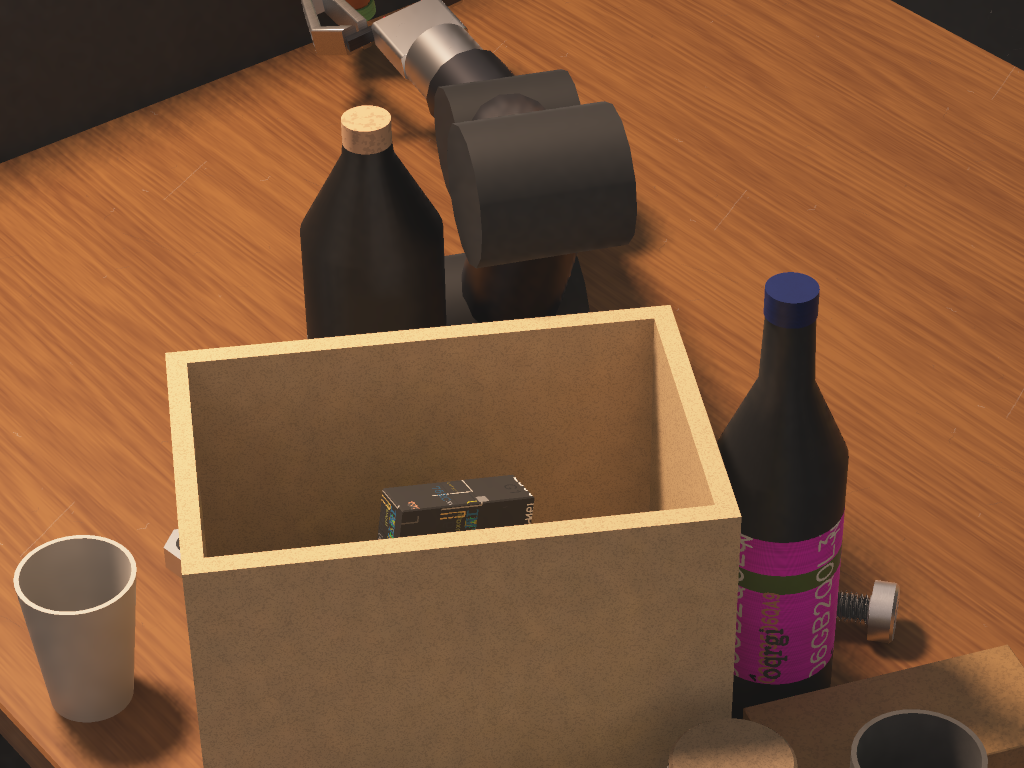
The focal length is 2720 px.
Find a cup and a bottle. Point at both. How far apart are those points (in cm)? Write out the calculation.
Cup: at (84, 639), depth: about 160.4 cm
Bottle: at (786, 507), depth: about 153.4 cm
Gap in the image plane: about 41.5 cm
Depth gap = 160.4 - 153.4 = 7.0 cm
Total distance = sqrt(gap in the image plane^2 + depth gap^2) = sqrt(41.5^2 + 7.0^2) = 42.1 cm
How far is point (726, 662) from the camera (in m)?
1.523
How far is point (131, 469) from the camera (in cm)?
185.2
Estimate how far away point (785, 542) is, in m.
1.550
